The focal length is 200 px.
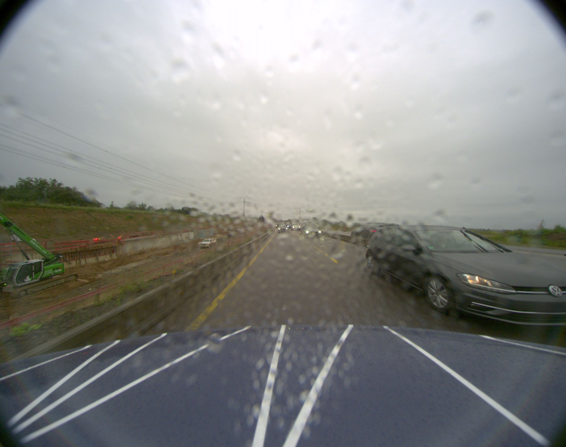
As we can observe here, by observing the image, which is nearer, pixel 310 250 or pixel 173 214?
pixel 310 250

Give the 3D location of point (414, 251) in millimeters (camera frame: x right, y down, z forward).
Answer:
(3508, 694, 5334)

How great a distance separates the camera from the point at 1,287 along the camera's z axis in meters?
17.0

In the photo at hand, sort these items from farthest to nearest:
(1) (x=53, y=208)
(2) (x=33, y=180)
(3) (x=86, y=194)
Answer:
(3) (x=86, y=194) > (2) (x=33, y=180) > (1) (x=53, y=208)

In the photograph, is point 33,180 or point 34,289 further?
point 33,180

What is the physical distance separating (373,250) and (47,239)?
4237cm

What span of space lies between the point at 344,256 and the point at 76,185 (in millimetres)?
71634

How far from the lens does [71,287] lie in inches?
732

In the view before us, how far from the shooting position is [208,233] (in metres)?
78.3

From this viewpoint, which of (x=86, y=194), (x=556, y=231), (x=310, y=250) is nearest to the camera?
(x=310, y=250)

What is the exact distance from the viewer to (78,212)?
37933 mm

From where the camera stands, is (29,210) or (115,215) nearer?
(29,210)

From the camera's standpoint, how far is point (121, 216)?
4654 centimetres

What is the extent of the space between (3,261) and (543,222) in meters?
56.0

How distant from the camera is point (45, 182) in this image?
4611 cm

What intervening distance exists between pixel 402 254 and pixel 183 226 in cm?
7162

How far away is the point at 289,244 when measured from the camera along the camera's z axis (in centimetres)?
1597

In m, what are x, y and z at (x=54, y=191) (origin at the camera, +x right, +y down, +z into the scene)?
(-53.37, -7.99, 46.26)

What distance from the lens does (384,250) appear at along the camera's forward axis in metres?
4.88

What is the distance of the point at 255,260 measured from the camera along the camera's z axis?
905 centimetres

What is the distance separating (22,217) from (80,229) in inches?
254

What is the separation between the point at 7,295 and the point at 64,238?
18.0 metres

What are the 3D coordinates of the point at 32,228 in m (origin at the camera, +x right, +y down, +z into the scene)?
(-35.71, 0.46, 28.17)
